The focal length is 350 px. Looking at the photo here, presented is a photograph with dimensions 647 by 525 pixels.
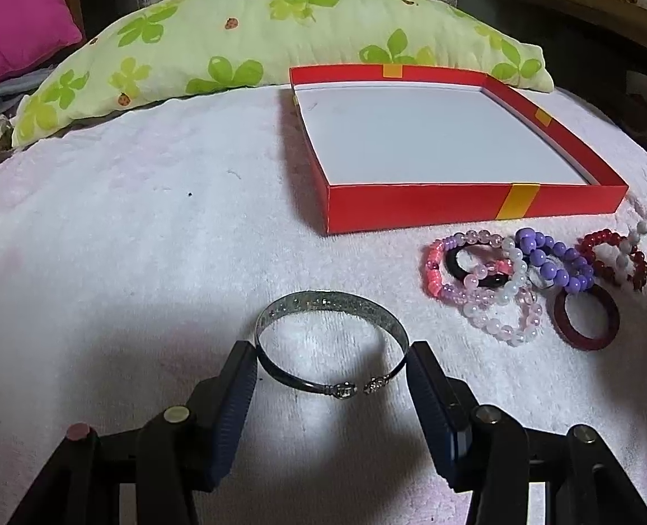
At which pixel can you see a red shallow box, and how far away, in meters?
(446, 205), 0.189 meters

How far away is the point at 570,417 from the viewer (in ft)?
0.39

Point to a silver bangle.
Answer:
(332, 345)

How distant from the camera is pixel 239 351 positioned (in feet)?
0.37

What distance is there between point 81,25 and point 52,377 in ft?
3.04

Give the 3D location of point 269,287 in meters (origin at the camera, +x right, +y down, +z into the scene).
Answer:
(-0.028, 0.013, 0.174)

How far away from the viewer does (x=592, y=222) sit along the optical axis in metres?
0.21

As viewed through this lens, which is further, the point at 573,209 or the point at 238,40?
the point at 238,40

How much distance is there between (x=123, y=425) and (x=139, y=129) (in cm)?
32.1

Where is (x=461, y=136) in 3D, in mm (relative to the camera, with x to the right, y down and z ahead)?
(125, -114, 279)

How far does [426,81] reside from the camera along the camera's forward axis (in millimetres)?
379

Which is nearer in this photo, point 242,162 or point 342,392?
point 342,392

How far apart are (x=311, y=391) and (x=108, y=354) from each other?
0.10m

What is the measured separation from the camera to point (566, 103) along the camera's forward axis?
448 millimetres

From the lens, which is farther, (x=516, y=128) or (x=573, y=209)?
(x=516, y=128)

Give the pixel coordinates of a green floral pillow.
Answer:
(273, 40)

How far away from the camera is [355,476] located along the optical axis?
4.47 inches

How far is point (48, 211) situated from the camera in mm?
226

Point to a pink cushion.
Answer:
(4, 23)

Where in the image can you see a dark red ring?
(586, 320)

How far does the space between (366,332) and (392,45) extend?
1.359 feet

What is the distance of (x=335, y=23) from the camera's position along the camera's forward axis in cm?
37.4
